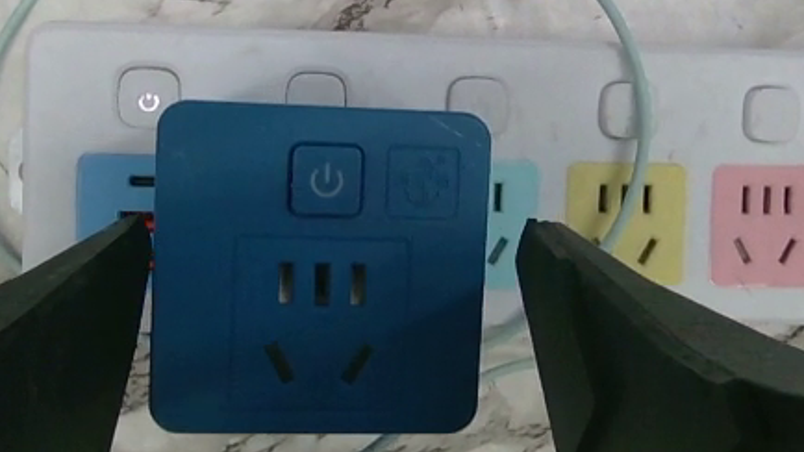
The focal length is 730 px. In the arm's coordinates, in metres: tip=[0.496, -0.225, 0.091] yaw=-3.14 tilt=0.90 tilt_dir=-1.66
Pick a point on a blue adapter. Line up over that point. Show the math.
Blue adapter: pixel (319, 239)
Spot straight below the gripper: (340, 238)
Offset right in the picture: about -0.005 m
Offset up in the picture: about 0.002 m
Picture right, in the arm's axes = (cos(yaw), sin(yaw)) = (cos(-3.14), sin(-3.14)) = (-1.000, -0.002)
Picture up, in the arm's axes = (-sin(yaw), cos(yaw)) = (0.002, -1.000)
Move = offset right * picture right + offset up * picture up = -0.005 * (-1.000, -0.002) + 0.002 * (0.002, -1.000) = (0.005, -0.002) m
New position = tip + move = (0.496, -0.225) + (0.005, -0.002) = (0.501, -0.227) m
Length of the move = sqrt(0.005^2 + (-0.002)^2) = 0.005 m
Lined up before moving (within 0.02 m)? 0.005 < 0.02, so yes
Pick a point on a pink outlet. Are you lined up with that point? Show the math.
Pink outlet: pixel (767, 206)
Spot straight below the gripper: (340, 238)
Offset right in the picture: about 0.123 m
Offset up in the picture: about 0.004 m
Picture right, in the arm's axes = (cos(yaw), sin(yaw)) = (cos(-3.14), sin(-3.14)) = (-1.000, -0.002)
Picture up, in the arm's axes = (-sin(yaw), cos(yaw)) = (0.002, -1.000)
Move = offset right * picture right + offset up * picture up = 0.123 * (-1.000, -0.002) + 0.004 * (0.002, -1.000) = (-0.123, -0.004) m
New position = tip + move = (0.496, -0.225) + (-0.123, -0.004) = (0.373, -0.229) m
Length of the move = sqrt((-0.123)^2 + (-0.004)^2) = 0.123 m
Lined up (within 0.02 m)? 0.123 >= 0.02, so no
